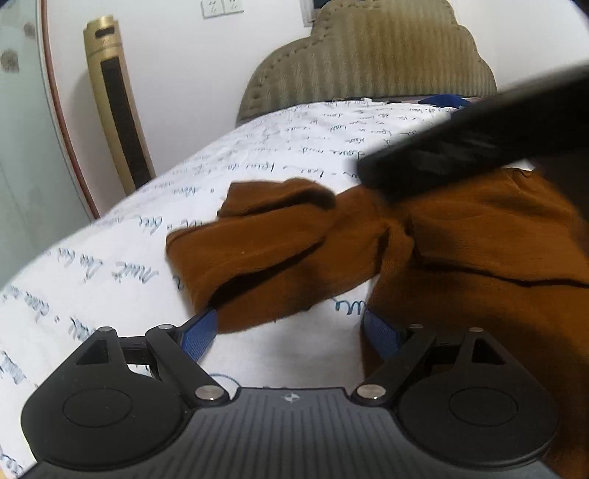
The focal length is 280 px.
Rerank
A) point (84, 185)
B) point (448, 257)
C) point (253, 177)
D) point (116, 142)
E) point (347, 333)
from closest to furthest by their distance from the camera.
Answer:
1. point (347, 333)
2. point (448, 257)
3. point (253, 177)
4. point (116, 142)
5. point (84, 185)

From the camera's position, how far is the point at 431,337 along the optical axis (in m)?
0.085

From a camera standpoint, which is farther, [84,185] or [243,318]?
[84,185]

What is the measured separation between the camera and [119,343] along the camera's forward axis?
0.257 feet

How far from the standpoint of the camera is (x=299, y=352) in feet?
0.471

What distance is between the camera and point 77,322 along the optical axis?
15.5cm

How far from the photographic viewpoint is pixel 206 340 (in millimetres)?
126

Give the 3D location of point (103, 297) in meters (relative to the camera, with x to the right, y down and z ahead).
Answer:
(-0.146, 0.042, 0.176)

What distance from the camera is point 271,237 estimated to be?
0.649ft

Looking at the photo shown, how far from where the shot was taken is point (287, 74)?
40.47 inches

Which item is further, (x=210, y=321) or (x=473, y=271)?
(x=473, y=271)

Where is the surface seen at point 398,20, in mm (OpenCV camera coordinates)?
(588, -1207, 1028)

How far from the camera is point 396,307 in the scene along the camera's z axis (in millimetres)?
155

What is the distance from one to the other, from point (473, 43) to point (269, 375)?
2.363 meters

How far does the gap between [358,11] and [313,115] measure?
0.973 meters

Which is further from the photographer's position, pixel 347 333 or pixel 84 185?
pixel 84 185

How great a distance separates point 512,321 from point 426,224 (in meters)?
0.108

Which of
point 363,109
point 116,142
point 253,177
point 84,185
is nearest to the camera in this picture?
point 253,177

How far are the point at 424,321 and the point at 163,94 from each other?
1159 millimetres

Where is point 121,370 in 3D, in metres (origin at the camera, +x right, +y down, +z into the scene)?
(-0.047, 0.035, 0.060)

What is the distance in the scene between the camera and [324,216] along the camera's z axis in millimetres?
212

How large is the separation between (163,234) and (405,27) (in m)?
1.628

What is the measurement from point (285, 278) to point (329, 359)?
0.061m
